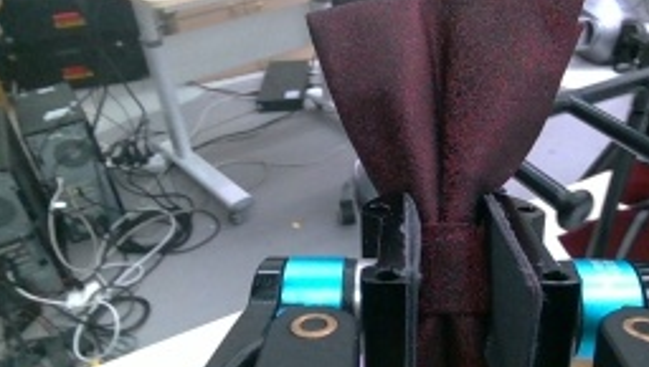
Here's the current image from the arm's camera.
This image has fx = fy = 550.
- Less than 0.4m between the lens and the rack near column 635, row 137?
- yes
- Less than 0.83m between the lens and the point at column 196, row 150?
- no
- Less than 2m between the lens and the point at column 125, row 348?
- yes
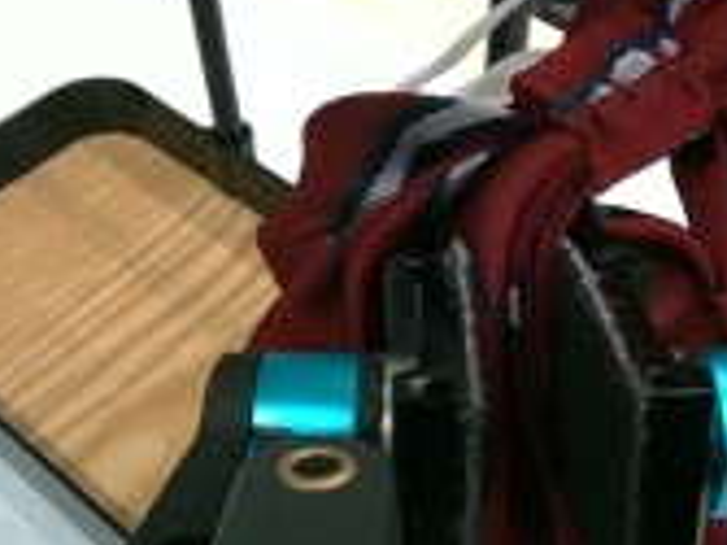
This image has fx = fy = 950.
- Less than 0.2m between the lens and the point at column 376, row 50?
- no
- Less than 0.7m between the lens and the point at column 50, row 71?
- yes
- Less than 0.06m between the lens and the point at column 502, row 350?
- no
